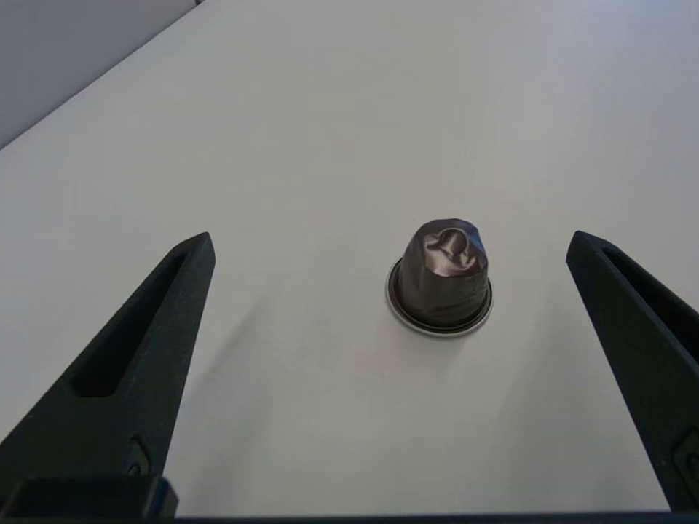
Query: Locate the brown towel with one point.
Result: I don't see the brown towel anywhere in the frame.
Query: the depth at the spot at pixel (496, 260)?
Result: Close to 17.3 cm.
